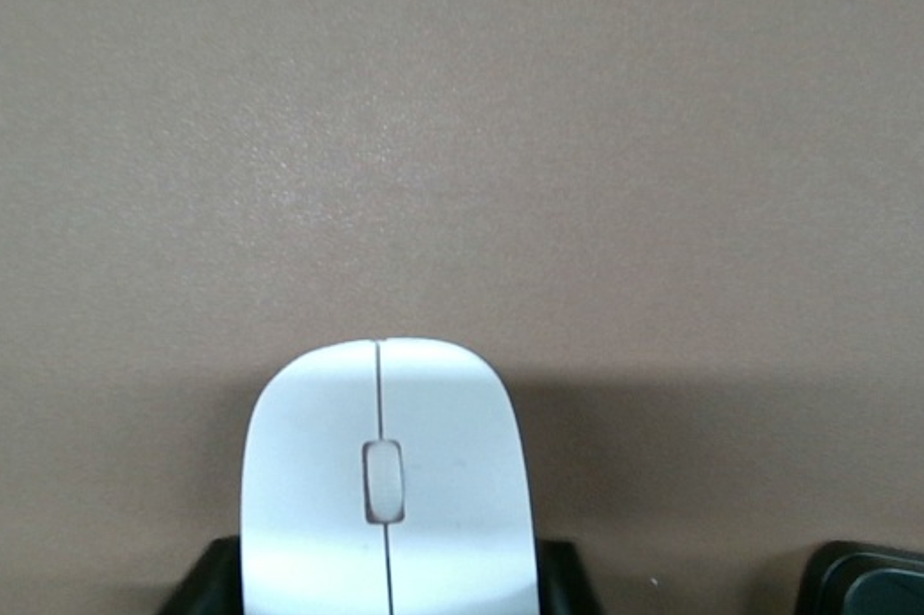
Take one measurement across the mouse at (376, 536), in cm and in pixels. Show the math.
Real size ≈ 5.7 cm
Edge pixels: (242, 542), (531, 531)
Size in the image = √((531 - 242)² + (542 - 531)²) = 289 px
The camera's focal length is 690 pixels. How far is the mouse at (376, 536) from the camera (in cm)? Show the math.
Distance from the camera = focal length × real size / size in the image = 690 × 5.7 / 289 = 13.6 cm
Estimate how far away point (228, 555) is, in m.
0.146
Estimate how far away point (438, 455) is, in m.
0.139
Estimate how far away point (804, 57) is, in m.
0.155
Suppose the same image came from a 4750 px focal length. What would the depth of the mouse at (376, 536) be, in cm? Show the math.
Distance from the camera = focal length × real size / size in the image = 4750 × 5.7 / 289 = 93.7 cm
